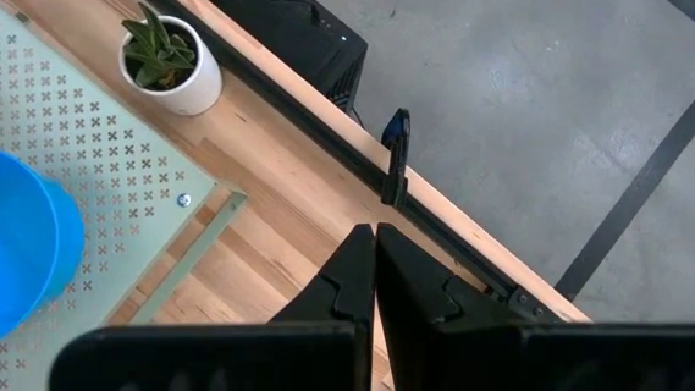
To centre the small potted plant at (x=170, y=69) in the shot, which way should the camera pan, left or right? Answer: left
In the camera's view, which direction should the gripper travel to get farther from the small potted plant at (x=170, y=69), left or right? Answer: right
